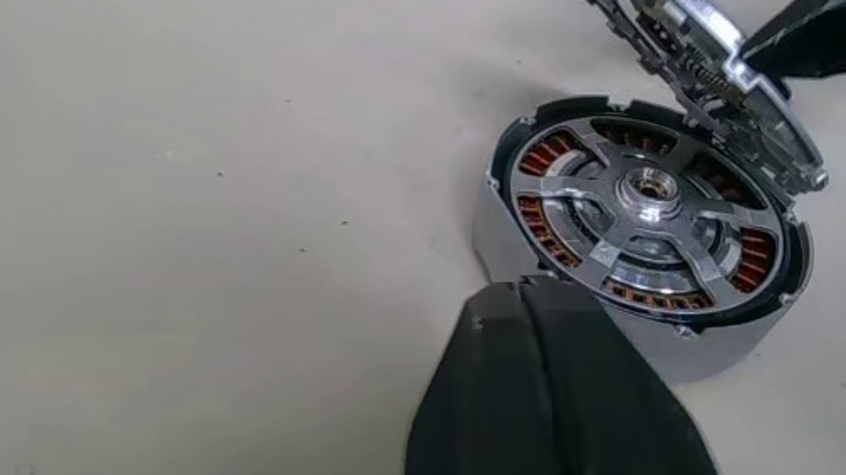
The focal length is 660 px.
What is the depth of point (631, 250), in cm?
14.6
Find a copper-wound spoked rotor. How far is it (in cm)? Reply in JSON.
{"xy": [630, 205], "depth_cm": 15.4}
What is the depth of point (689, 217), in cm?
15.3
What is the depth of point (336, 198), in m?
0.158
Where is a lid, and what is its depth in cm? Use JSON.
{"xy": [685, 41], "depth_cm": 15.1}
